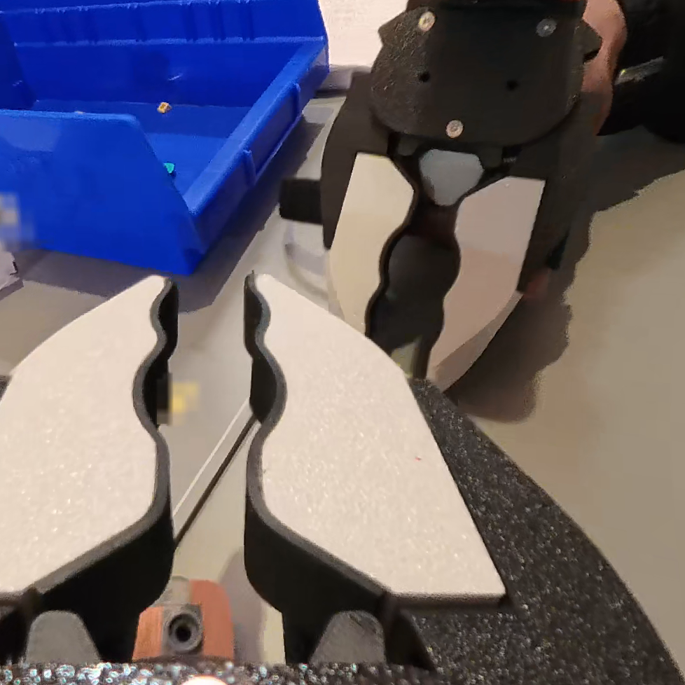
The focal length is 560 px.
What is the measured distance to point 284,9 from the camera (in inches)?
14.73

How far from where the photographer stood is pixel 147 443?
7.7cm

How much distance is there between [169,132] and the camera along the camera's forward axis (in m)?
0.41

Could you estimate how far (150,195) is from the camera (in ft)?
0.84

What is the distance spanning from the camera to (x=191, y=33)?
397mm

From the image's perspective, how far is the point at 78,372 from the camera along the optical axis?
87mm

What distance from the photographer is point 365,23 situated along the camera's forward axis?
431 mm

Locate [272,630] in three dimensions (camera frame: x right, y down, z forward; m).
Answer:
(-0.027, 0.097, 0.190)

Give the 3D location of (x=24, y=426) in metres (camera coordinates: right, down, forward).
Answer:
(-0.048, 0.013, 0.075)

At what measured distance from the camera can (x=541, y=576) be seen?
0.237 feet

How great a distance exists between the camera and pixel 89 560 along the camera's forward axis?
0.06m
